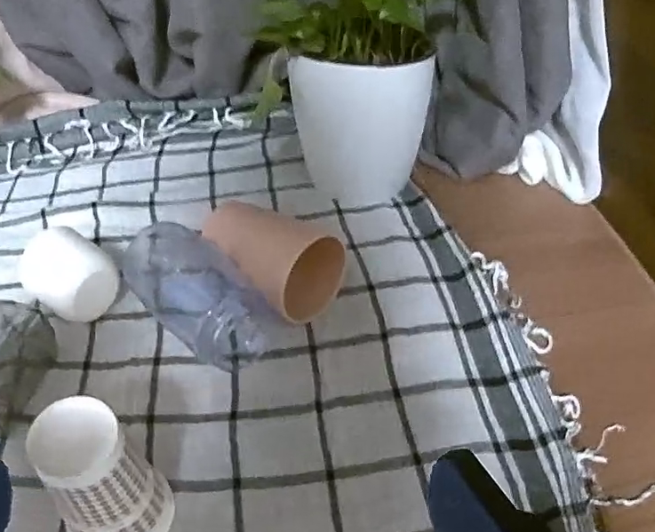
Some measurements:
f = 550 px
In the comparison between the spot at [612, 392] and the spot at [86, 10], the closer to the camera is the spot at [612, 392].
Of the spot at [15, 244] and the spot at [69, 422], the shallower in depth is the spot at [69, 422].
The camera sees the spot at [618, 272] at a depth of 495 millimetres.
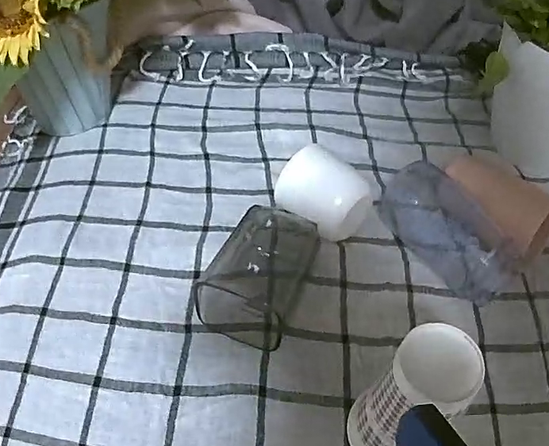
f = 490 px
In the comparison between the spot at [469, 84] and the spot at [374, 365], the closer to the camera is the spot at [374, 365].
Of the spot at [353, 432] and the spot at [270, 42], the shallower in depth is the spot at [353, 432].
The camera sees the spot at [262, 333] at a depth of 355 millimetres.
